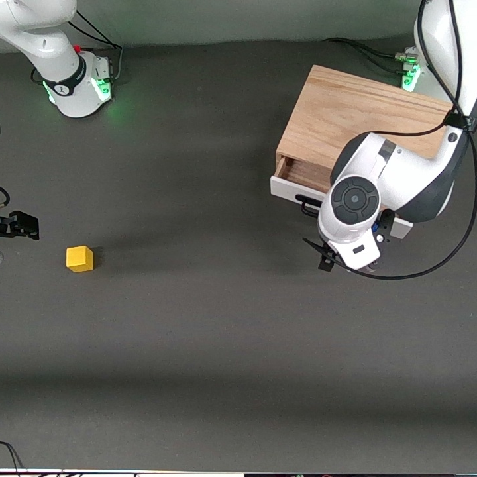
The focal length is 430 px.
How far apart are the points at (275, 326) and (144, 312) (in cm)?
32.2
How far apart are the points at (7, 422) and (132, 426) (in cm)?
28.7
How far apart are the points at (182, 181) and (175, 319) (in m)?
0.377
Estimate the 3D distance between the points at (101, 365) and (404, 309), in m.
0.731
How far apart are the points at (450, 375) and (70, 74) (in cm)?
119.5
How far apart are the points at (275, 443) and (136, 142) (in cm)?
86.2
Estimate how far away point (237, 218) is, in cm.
113.3
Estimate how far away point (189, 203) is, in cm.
115.6
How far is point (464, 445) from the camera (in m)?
0.925
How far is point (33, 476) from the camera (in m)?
0.949
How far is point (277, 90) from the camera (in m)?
1.257
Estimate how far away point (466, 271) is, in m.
1.058
